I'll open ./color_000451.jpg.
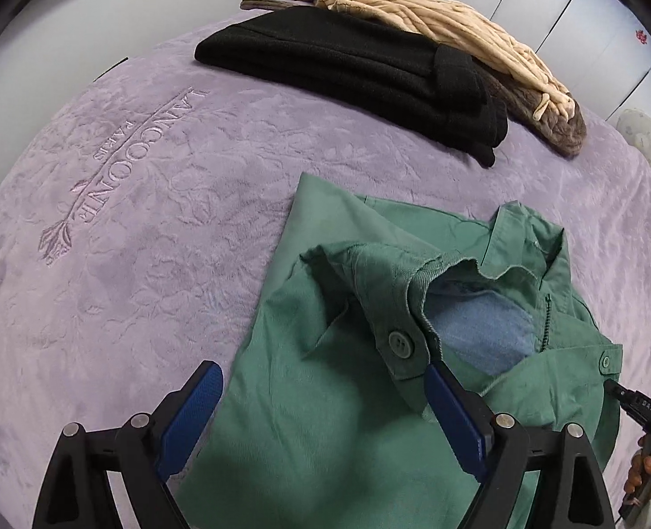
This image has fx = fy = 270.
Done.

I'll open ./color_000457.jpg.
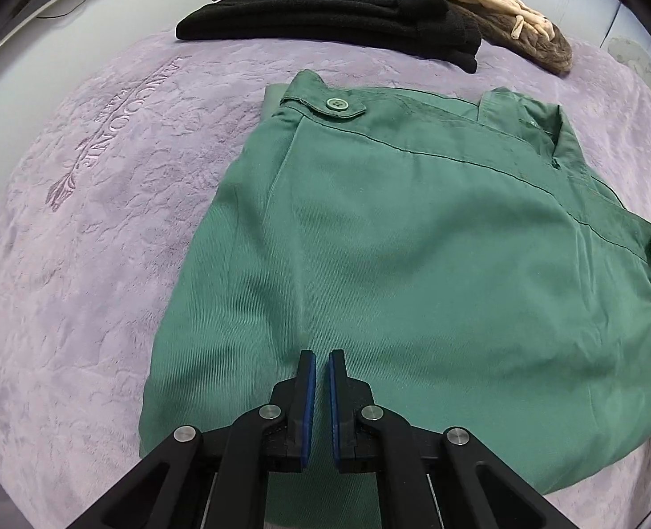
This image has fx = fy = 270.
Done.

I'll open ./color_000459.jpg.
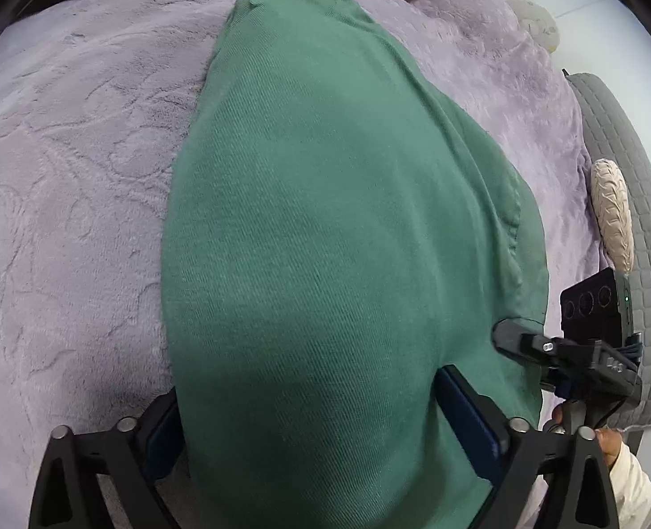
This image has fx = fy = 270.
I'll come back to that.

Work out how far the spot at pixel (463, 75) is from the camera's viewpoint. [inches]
13.4 inches.
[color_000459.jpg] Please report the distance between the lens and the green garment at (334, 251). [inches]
3.2 inches.
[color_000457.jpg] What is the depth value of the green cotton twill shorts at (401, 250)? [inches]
5.3 inches.
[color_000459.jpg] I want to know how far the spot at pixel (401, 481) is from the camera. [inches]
3.2 inches.
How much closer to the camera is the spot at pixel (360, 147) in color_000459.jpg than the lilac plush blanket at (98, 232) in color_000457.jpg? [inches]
2.1 inches.
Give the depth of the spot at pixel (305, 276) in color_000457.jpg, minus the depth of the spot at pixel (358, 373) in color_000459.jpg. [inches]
2.0 inches.
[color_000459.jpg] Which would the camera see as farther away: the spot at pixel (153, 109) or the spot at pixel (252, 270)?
The spot at pixel (153, 109).
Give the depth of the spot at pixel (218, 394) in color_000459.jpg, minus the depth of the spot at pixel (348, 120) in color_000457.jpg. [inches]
-3.5 inches.
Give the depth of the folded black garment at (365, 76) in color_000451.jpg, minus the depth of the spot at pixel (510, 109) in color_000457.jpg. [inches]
3.0 inches.
